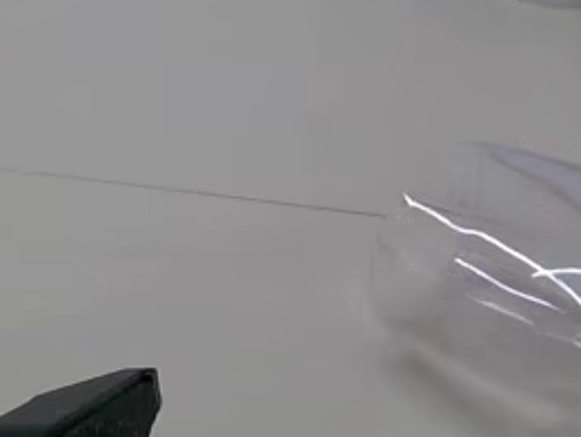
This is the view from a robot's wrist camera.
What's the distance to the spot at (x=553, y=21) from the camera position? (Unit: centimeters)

49.9 centimeters, roughly.

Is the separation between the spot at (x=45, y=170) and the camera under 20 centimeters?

Nope.

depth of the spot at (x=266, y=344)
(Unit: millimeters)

Roughly 248 millimeters.

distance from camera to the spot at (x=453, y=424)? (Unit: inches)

Somewhere near 8.5 inches.

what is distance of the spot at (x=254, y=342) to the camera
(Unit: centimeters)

It's 24.8 centimeters away.

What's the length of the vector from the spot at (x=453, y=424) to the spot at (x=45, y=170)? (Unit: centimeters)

About 20.6 centimeters, straight-line.

